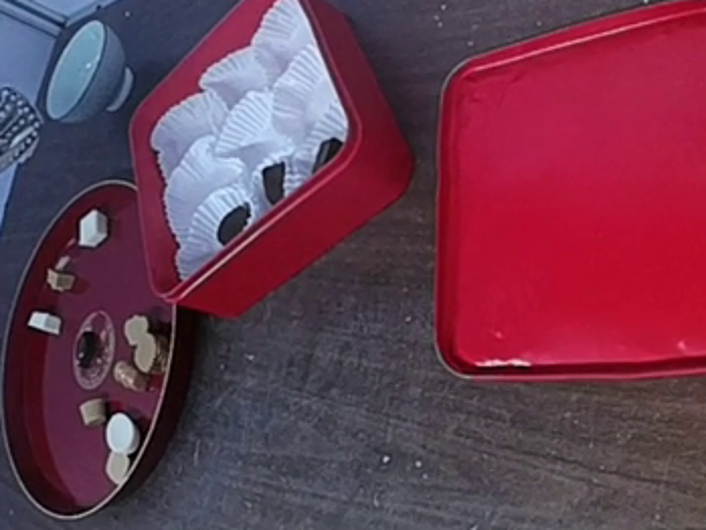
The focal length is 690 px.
- Tell me which of the spot at pixel (446, 61) and the spot at pixel (191, 85) sits nearer to the lens.
- The spot at pixel (446, 61)
- Tell me which of the spot at pixel (201, 318) and the spot at pixel (537, 43) sits nearer to the lens.
- The spot at pixel (537, 43)
- Tell me which of the spot at pixel (429, 522) and the spot at pixel (31, 454) sits nearer to the lens.
- The spot at pixel (429, 522)
- How far apart are the spot at pixel (429, 522) and the spot at pixel (191, 85) in real space, point to point?
- Around 369 mm
- Tell me the distance from the viewpoint to the spot at pixel (611, 59).
- Around 340 mm
- how far between the spot at pixel (537, 43) and the spot at pixel (201, 318)
- Around 301 mm
